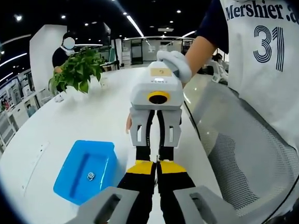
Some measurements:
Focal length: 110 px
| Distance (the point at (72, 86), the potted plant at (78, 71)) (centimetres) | 9 |
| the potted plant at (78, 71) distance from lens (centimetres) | 45 |
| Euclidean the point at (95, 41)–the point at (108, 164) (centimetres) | 601 |
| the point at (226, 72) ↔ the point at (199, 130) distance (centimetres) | 226 |
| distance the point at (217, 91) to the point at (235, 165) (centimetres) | 24 |
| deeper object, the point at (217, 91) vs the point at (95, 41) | point at (95, 41) |
